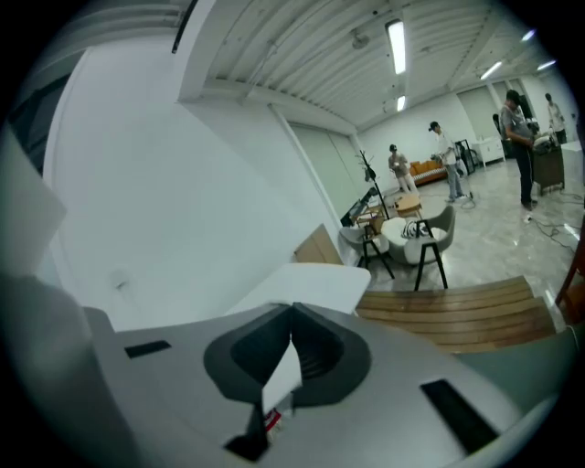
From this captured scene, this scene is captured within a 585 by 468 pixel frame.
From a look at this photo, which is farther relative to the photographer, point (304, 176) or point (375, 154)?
point (375, 154)

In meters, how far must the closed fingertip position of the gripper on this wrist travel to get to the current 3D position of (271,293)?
0.583

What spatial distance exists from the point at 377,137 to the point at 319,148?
3.350 metres

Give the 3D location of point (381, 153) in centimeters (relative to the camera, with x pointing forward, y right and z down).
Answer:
(398.6, 310.2, -289.7)

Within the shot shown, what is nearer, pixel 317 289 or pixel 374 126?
pixel 317 289

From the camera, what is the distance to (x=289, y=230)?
1.237m

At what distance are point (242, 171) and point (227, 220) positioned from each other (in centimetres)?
44.8

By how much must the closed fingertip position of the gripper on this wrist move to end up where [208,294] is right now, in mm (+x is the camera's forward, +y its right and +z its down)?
(607, -503, 307)

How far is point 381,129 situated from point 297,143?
4474 millimetres

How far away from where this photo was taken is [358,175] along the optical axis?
144.27 inches

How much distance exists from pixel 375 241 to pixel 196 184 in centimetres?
185.1

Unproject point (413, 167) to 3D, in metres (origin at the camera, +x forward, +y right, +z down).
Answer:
(3.745, 4.300, -2.416)

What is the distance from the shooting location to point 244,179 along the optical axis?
1.030 m

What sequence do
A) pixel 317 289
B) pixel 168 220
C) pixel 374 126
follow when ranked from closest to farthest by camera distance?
pixel 317 289 < pixel 168 220 < pixel 374 126

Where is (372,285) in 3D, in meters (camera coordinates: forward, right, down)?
(1.574, 1.006, 0.652)

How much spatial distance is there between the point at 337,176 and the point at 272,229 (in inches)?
85.56

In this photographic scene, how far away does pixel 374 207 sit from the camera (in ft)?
7.265

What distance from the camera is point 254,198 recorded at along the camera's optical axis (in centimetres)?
106.1

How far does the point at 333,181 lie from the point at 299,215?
1.513 meters

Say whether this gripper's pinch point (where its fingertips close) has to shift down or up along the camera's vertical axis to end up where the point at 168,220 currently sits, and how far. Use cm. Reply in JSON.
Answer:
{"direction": "up", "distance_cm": 13.5}

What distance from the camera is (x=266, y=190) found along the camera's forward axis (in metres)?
1.155

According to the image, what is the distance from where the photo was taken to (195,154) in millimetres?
786

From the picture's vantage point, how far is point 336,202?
2.350 meters

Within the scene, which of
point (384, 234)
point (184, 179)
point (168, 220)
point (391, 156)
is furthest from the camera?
point (391, 156)

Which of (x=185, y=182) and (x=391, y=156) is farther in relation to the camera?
(x=391, y=156)

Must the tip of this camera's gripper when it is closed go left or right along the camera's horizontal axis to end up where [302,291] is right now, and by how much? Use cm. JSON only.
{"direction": "right", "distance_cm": 4.0}

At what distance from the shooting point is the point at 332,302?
1.297 feet
